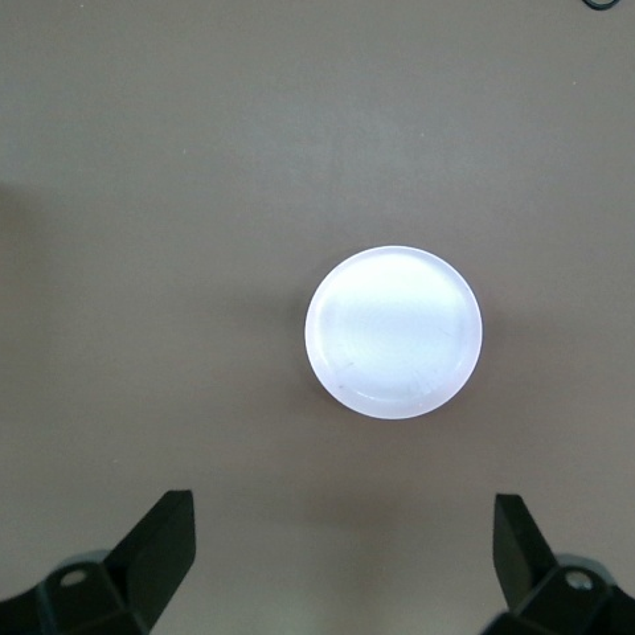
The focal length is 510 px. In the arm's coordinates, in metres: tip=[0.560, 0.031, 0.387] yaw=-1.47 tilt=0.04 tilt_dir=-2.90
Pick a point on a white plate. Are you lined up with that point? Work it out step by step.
White plate: at (393, 318)
Going straight down, the gripper lands at: (367, 319)
Offset right in the picture ≈ 0.028 m
Offset up in the picture ≈ 0.001 m
Picture right, in the arm's axes = (cos(yaw), sin(yaw)) = (cos(-1.47), sin(-1.47)) = (0.101, -0.995)
Picture up, in the arm's axes = (-sin(yaw), cos(yaw)) = (0.995, 0.101)
Move = offset right × picture right + offset up × picture up = 0.028 × (0.101, -0.995) + 0.001 × (0.995, 0.101) = (0.004, -0.028) m
Target = tip + move = (0.560, 0.031) + (0.004, -0.028) = (0.564, 0.003) m
Length of the move = √(0.004² + (-0.028)²) = 0.028 m
Lined up (within 0.02 m)? 0.028 ≥ 0.02, so no
